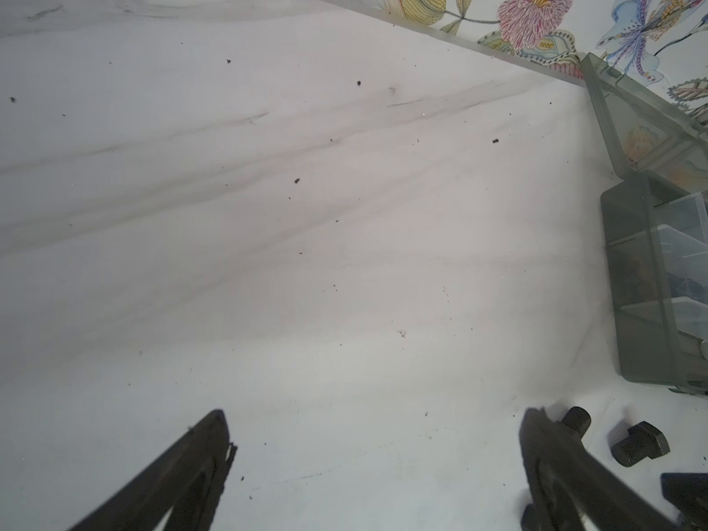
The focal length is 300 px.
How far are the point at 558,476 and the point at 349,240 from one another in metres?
0.17

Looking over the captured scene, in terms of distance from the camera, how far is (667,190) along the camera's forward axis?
0.941ft

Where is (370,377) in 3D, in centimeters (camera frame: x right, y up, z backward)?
(1.2, -6.8, -19.5)

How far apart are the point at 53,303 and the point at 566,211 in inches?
15.82

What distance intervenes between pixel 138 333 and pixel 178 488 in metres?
0.12

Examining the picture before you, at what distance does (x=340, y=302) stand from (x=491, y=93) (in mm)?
271

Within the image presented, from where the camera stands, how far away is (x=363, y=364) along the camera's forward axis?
19.6 cm

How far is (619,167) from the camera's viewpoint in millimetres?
297

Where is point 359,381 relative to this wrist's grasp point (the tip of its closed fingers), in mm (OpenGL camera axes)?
(-3, -21, -97)

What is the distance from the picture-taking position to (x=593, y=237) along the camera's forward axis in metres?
0.30

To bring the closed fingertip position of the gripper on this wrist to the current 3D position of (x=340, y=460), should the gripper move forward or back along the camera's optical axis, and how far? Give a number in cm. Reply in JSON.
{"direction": "forward", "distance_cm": 8.3}

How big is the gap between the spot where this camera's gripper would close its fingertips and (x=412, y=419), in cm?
11.5

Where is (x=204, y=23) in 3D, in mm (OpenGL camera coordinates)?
(-109, 167, -224)

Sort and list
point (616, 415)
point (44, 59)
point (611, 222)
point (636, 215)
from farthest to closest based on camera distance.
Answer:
point (611, 222)
point (636, 215)
point (616, 415)
point (44, 59)

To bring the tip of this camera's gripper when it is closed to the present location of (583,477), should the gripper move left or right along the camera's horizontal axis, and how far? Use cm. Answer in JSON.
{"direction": "right", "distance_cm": 4.5}

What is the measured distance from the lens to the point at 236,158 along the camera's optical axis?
20.6cm

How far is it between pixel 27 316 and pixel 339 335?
15.5 centimetres

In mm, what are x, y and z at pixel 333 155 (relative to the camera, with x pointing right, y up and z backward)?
(-15, 79, -229)

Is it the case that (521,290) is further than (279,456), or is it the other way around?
(521,290)

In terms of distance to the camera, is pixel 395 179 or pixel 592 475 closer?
pixel 592 475

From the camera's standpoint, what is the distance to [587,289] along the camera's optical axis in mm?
276

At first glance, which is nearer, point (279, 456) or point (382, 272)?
point (279, 456)

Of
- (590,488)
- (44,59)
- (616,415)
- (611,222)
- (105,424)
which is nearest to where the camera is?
(590,488)

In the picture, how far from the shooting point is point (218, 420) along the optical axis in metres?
0.09

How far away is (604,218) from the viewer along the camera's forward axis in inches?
12.07

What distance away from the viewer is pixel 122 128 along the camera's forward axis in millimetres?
190

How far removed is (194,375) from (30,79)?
0.605 ft
